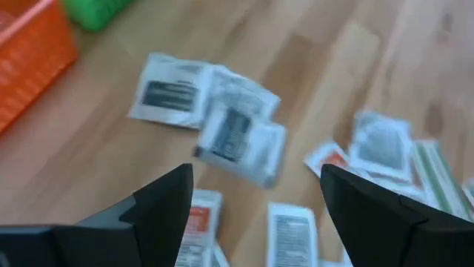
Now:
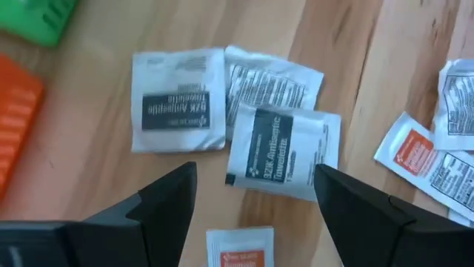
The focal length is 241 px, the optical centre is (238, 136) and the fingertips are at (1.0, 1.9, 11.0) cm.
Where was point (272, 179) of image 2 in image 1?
[229, 158]
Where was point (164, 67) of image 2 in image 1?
[170, 66]
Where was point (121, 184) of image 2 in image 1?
[111, 139]
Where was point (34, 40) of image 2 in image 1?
[85, 22]
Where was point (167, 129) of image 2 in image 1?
[160, 106]
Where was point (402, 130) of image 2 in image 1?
[327, 147]
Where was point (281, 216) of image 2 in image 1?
[228, 186]
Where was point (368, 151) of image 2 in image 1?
[301, 156]
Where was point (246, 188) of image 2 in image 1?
[208, 161]
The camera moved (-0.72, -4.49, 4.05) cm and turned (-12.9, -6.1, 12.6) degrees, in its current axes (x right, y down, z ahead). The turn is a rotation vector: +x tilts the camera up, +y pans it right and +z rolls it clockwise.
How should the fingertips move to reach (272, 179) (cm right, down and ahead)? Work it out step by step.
Same point in image 1: (229, 158)
Lens distortion: small
With the camera's turn undone = (229, 158) rotated by (12.9, 6.1, -12.6) degrees = (254, 102)
Disparity in y = 102 − 179 = -77 px
Pixels from centre = 102 − 136 = -34 px
Depth = (focal length × move down − pixels from centre × move ahead) / disparity = (241 × (-4.49) − (-34) × 4.05) / (-77) = (-1082.09 − (-137.7)) / (-77) = -944.39 / (-77) = 12.3 cm
Right of the camera = (x − centre x) × depth / focal length = (272 − 238) × 12.3 / 241 = 1.7 cm
Down from the camera = (y − centre y) × depth / focal length = (179 − 136) × 12.3 / 241 = 2.2 cm
Offset = (right, down, depth) − fingertips = (1.7, 2.2, 12.3) − (1.0, 1.9, 11.0) = (0.7, 0.3, 1.3) cm
Between the fingers? maybe
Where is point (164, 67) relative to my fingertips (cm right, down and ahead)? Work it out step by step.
Same point in image 1: (170, 66)
Lens distortion: small
With the camera's turn undone = (170, 66) rotated by (12.9, 6.1, -12.6) degrees = (172, 21)
Disparity in y = 21 − 67 = -46 px
Pixels from centre = 21 − 136 = -115 px
Depth = (focal length × move down − pixels from centre × move ahead) / disparity = (241 × (-4.49) − (-115) × 4.05) / (-46) = (-1082.09 − (-465.75)) / (-46) = -616.34 / (-46) = 13.4 cm
Right of the camera = (x − centre x) × depth / focal length = (164 − 238) × 13.4 / 241 = -4.1 cm
Down from the camera = (y − centre y) × depth / focal length = (67 − 136) × 13.4 / 241 = -3.8 cm
Offset = (right, down, depth) − fingertips = (-4.1, -3.8, 13.4) − (1.0, 1.9, 11.0) = (-5.1, -5.7, 2.4) cm
Between the fingers? no
